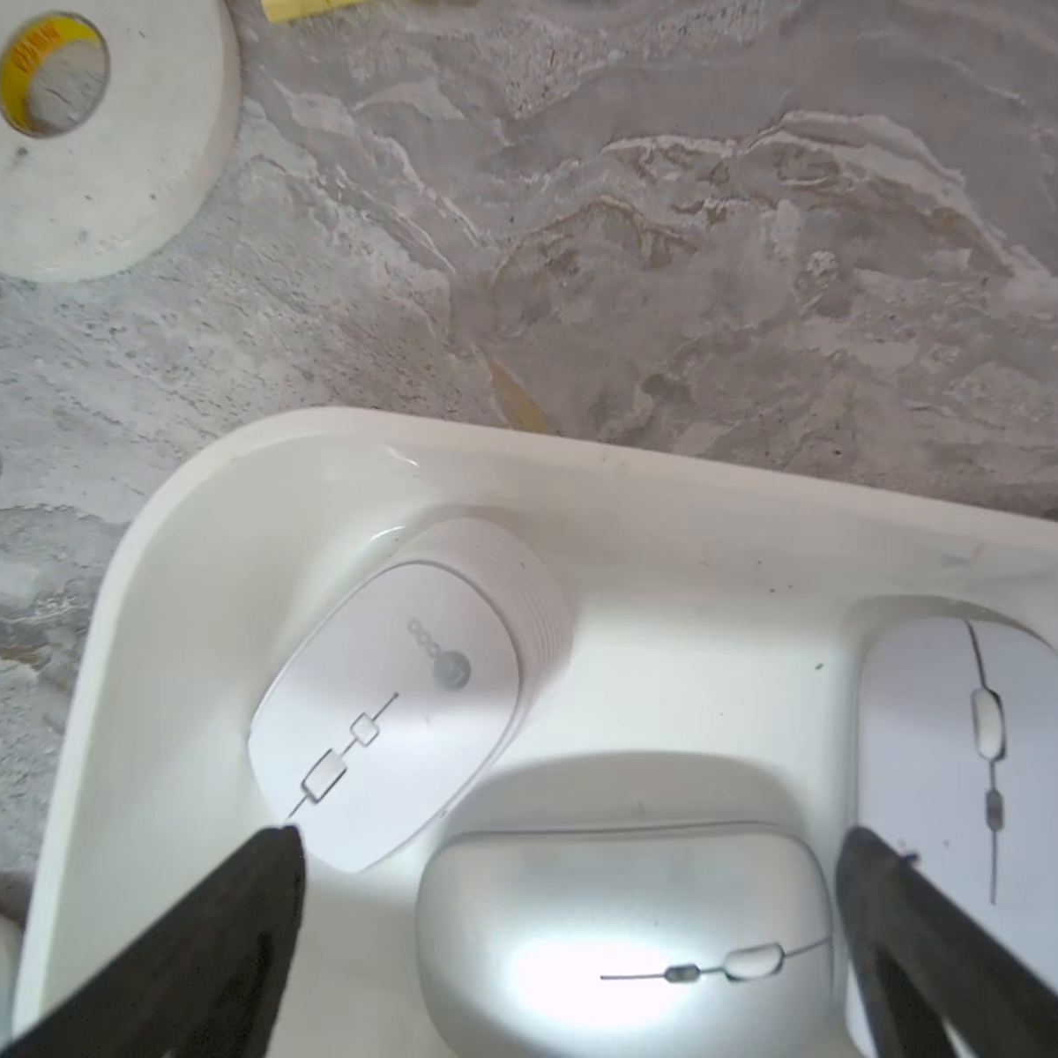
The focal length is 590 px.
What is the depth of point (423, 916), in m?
0.166
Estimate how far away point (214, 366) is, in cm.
19.5
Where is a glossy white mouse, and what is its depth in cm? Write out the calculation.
Location: (400, 699)
Edges: (330, 613), (484, 767)
Apparent size = √((484 − 330)² + (767 − 613)²) = 218 px
Real size ≈ 5.5 cm
Depth = focal length × real size / apparent size = 590 × 5.5 / 218 = 14.9 cm
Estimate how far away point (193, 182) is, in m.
0.195
